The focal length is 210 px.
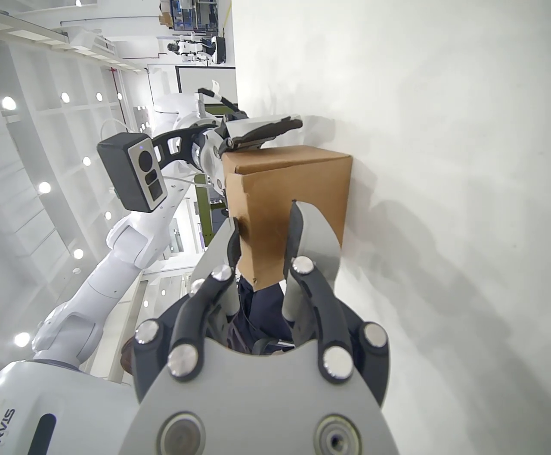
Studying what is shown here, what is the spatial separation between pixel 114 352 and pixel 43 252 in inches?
93.96

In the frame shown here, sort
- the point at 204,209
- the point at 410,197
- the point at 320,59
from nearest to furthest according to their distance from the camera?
the point at 410,197 < the point at 320,59 < the point at 204,209

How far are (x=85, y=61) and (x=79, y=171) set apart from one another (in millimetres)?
2799

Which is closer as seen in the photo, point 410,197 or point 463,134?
point 463,134

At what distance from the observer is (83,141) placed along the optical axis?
183.67 inches

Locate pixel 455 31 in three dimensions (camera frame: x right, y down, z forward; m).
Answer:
(0.068, -0.065, 0.063)

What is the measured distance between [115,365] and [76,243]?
2713 millimetres

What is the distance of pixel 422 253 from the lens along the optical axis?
0.093 meters

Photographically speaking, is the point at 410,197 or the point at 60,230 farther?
the point at 60,230

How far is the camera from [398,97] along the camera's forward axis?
3.66 inches

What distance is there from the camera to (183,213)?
5.768 m

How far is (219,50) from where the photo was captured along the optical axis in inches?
131.60

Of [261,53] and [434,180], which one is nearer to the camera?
[434,180]

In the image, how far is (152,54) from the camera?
4913 millimetres

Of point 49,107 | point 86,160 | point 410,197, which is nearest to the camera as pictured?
point 410,197

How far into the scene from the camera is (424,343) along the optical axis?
96 mm

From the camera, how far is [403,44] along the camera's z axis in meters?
0.084

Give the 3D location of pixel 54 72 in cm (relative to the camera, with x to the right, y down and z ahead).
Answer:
(-446.3, -295.9, 382.6)

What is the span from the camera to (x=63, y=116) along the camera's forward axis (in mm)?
4132

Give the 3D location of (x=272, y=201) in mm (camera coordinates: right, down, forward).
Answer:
(2, -8, 123)

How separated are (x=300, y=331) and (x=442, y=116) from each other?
0.103m

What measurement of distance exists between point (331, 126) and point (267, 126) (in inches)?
1.92

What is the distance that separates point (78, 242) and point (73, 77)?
12.518 ft
